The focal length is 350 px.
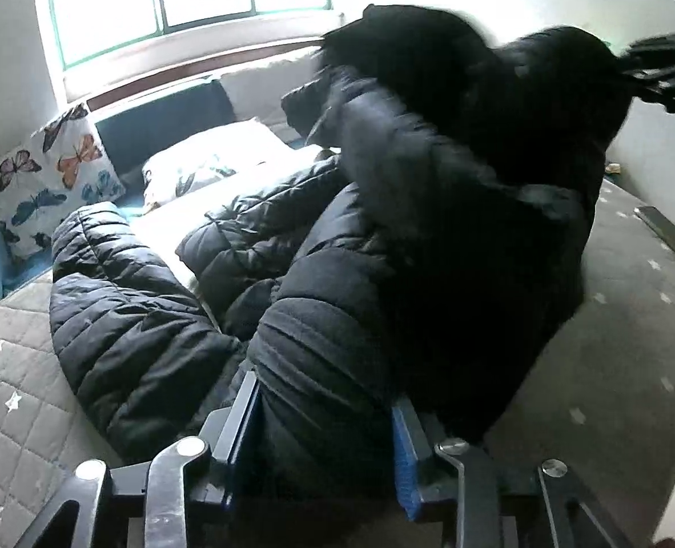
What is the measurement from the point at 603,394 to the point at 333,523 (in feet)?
0.770

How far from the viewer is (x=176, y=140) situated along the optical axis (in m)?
1.404

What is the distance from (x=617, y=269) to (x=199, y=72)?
1.946m

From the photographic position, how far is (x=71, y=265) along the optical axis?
31.4 centimetres

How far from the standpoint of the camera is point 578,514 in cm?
4.9

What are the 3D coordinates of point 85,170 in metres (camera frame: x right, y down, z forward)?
(-1.018, -0.439, 1.140)

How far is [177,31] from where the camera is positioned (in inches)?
68.73

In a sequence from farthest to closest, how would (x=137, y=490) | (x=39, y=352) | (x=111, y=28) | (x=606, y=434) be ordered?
(x=111, y=28) > (x=39, y=352) > (x=606, y=434) > (x=137, y=490)

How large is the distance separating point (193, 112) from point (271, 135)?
447 mm

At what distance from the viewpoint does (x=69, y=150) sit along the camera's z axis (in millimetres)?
1077

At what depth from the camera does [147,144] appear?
4.376 ft

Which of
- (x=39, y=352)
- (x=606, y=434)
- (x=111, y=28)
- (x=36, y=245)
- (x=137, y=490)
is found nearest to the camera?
(x=137, y=490)

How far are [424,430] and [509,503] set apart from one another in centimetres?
3.0

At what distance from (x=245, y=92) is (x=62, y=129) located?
841mm

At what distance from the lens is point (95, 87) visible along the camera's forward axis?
1502mm

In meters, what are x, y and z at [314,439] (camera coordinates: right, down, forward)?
(-0.006, 0.049, 0.096)

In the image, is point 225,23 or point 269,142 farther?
point 225,23

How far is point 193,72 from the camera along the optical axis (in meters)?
1.550

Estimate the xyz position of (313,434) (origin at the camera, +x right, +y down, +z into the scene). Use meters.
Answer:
(-0.007, 0.047, 0.097)

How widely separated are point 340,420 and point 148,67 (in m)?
2.308

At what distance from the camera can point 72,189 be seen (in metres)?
1.119

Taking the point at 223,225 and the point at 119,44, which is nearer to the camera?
the point at 223,225

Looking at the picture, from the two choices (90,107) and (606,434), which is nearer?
(606,434)
